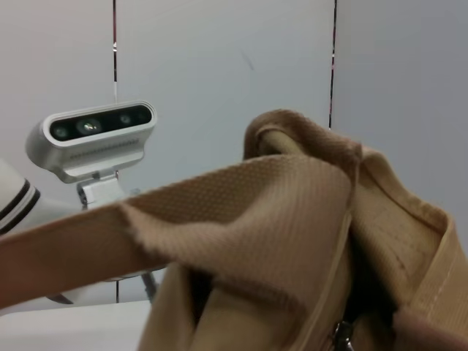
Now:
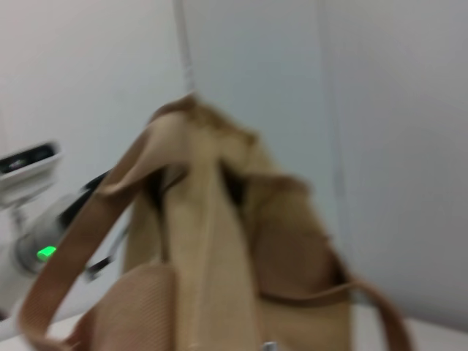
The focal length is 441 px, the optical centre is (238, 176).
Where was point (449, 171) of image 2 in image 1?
out of view
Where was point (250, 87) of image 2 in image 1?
[427, 74]
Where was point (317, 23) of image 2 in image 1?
out of view
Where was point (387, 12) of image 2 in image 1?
out of view
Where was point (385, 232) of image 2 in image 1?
out of view
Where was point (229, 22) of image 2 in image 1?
out of view
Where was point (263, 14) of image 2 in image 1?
out of view
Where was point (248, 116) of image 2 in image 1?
[416, 112]
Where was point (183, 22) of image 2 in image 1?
out of view
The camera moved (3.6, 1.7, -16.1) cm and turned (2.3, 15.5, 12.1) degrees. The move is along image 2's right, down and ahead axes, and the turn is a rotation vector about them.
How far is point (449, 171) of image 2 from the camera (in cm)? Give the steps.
In image 1: out of view, so can't triangulate
Depth ≈ 61.7 cm
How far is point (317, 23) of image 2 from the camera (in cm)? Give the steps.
In image 1: out of view, so can't triangulate
Depth ≈ 73.6 cm
